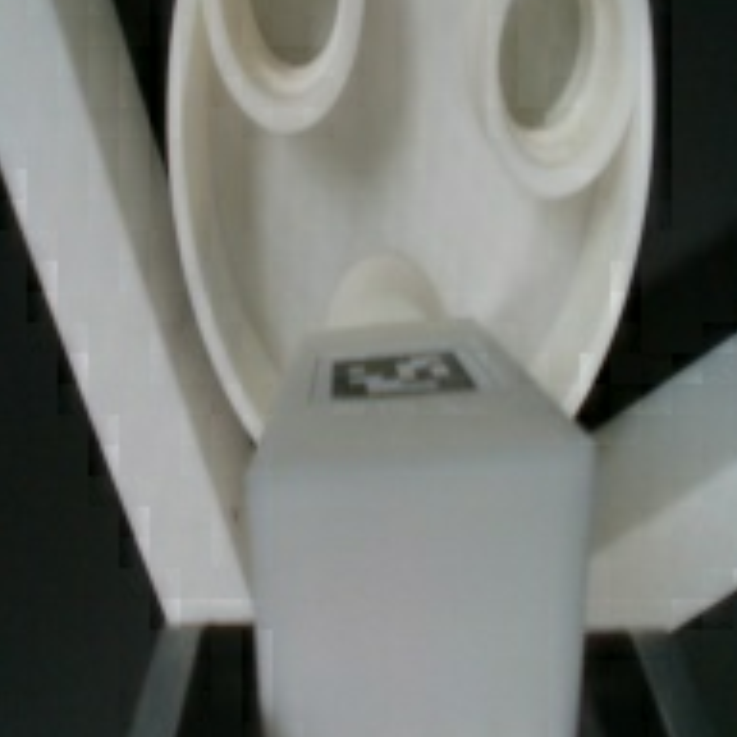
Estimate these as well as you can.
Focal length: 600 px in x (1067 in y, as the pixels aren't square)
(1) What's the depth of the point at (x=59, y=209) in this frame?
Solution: about 13.1 cm
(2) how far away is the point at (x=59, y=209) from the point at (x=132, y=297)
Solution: about 1.8 cm
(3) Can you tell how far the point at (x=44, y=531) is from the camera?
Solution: about 18.0 cm
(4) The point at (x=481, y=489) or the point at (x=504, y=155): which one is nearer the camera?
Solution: the point at (x=481, y=489)
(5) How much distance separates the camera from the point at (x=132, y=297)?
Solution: about 13.6 cm
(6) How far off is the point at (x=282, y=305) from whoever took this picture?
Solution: about 16.0 cm
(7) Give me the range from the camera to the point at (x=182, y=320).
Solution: about 14.9 cm
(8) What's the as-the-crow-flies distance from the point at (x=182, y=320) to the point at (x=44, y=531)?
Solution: about 6.7 cm
